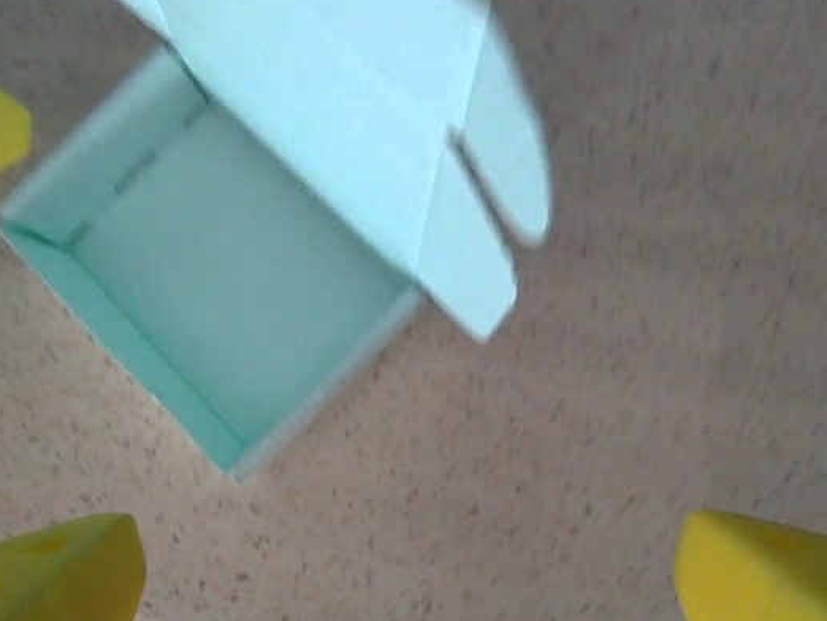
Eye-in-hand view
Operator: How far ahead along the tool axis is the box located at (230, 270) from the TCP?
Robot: Around 19.5 cm forward.
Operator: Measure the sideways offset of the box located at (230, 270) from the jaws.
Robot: It comes to 7.9 cm left.
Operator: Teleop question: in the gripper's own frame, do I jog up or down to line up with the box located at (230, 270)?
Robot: Go down.
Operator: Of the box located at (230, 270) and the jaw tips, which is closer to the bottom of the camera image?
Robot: The jaw tips are nearer the bottom of the camera image than the box located at (230, 270).
